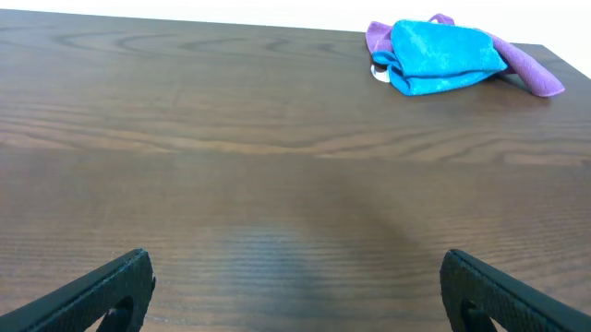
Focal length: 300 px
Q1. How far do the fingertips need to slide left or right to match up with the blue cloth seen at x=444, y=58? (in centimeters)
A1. 20.9 cm right

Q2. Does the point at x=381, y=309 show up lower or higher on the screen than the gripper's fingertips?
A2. lower

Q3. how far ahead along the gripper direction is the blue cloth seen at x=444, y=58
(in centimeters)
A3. 36.9 cm

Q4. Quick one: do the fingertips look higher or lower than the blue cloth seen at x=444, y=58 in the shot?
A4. lower

